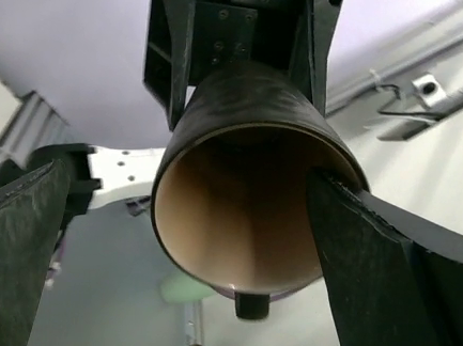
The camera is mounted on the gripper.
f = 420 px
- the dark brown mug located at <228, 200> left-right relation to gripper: right
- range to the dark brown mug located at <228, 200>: 17.4 centimeters
